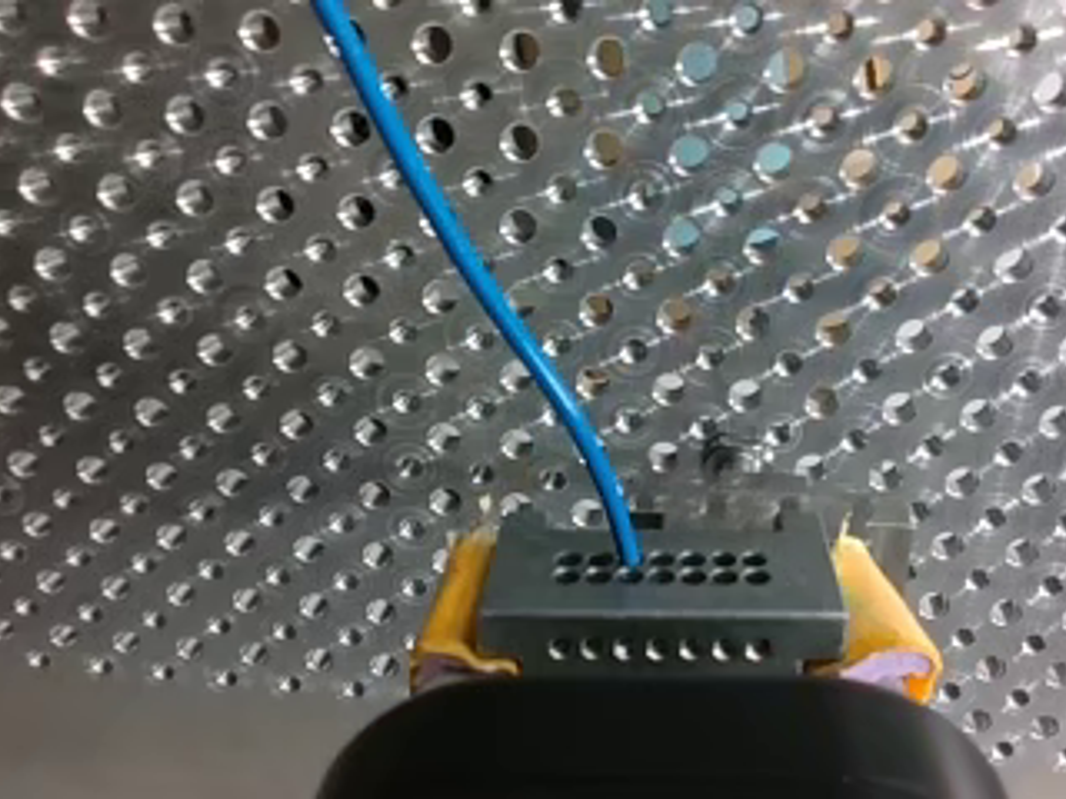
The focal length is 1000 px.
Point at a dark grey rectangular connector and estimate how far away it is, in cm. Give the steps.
Pixel: (727, 607)
Edges: (484, 594), (837, 594)
Apparent span = 837 - 484 = 353 px
Actual span ≈ 4.0 cm
Distance = focal length * actual span / apparent span = 1000 * 4.0 / 353 = 11.3 cm
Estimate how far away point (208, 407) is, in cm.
27.5
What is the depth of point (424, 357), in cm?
26.4
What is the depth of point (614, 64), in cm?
23.0
